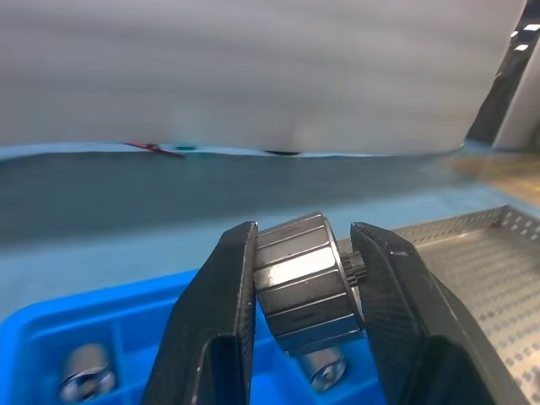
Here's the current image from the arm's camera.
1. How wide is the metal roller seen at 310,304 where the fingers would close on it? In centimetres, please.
It measures about 2.8 centimetres.
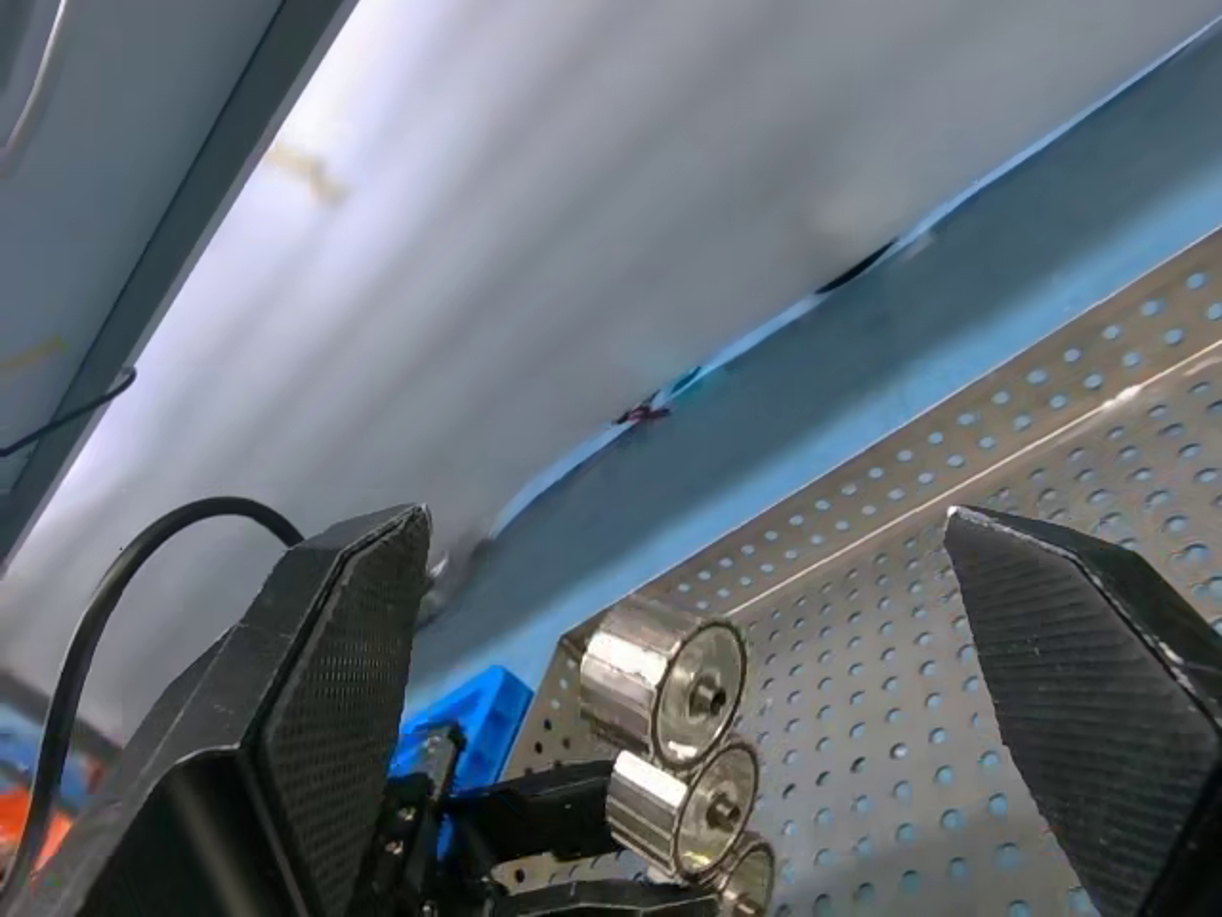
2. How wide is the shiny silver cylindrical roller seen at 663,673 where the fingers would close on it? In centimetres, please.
It measures about 3.7 centimetres.
